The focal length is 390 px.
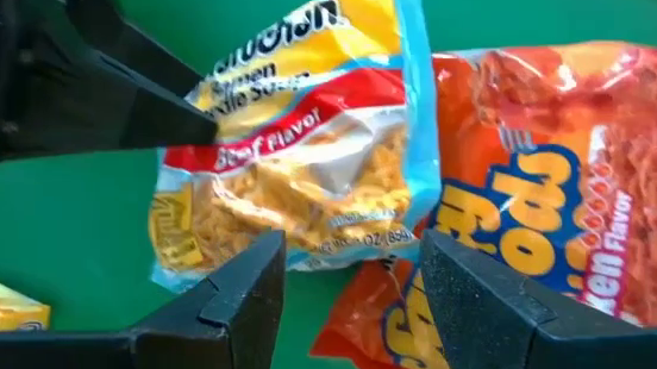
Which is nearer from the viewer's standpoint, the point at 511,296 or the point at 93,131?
the point at 511,296

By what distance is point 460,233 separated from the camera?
128 mm

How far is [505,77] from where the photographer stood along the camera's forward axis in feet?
0.426

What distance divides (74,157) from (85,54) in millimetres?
124

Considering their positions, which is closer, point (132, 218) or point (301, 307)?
point (301, 307)

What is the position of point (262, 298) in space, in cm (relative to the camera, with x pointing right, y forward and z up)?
(-1.3, 7.8, -2.3)

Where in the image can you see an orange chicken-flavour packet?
(567, 199)

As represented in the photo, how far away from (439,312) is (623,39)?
147mm

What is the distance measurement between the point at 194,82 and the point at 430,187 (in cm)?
15.4

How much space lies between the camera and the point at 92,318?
0.214m

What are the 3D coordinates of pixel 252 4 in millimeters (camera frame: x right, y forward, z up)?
(-43, 219, 102)

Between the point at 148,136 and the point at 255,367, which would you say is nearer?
the point at 255,367

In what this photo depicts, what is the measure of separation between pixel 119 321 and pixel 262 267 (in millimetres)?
173

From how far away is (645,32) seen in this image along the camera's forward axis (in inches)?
6.23

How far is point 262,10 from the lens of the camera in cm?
21.6

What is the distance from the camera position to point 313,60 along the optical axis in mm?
146

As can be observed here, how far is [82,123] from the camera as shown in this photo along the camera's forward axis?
14.8 cm

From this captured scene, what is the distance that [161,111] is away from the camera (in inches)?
6.33
